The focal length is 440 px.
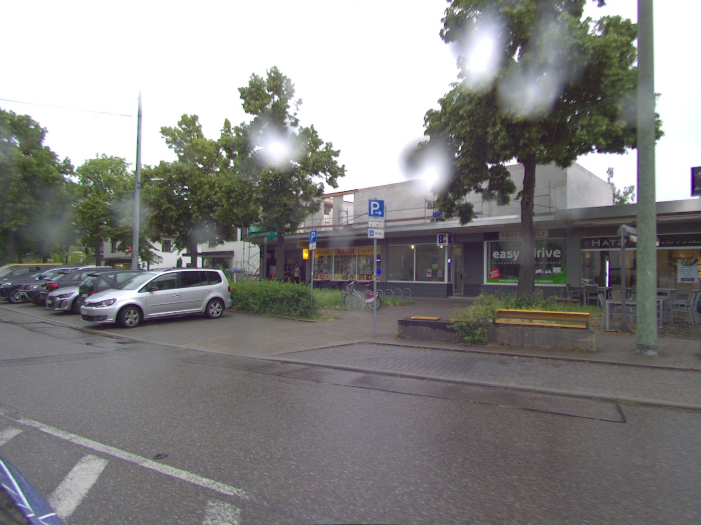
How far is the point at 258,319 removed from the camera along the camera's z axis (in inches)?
554

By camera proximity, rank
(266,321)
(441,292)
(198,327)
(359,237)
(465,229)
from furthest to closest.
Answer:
(359,237) > (441,292) > (465,229) > (266,321) > (198,327)

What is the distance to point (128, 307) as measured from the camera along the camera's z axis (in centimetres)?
1233

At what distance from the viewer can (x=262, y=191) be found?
66.1 feet

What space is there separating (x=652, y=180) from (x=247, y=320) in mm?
11239

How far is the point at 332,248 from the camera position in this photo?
1122 inches

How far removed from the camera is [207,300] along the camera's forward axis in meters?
14.1

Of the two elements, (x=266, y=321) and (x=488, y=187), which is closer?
(x=266, y=321)

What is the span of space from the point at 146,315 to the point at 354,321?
603 centimetres

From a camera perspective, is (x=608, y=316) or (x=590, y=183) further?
(x=590, y=183)

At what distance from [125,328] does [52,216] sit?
1204 inches

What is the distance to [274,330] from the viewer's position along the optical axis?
11519 mm

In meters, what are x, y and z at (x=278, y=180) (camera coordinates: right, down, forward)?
(-3.70, -4.12, 22.59)

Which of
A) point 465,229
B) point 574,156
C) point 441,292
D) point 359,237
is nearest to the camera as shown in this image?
point 574,156

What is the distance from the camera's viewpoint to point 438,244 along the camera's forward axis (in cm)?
2202

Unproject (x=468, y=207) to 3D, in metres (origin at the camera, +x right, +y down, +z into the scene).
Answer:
(4.61, -2.07, 16.91)

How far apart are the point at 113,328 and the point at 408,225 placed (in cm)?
1455

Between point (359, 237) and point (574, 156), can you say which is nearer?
point (574, 156)

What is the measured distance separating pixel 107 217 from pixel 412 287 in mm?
29855

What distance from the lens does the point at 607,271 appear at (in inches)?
754

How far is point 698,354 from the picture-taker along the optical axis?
7.84 meters

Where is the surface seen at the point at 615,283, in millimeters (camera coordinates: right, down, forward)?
(12455, 951, 20299)

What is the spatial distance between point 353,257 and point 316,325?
49.9ft
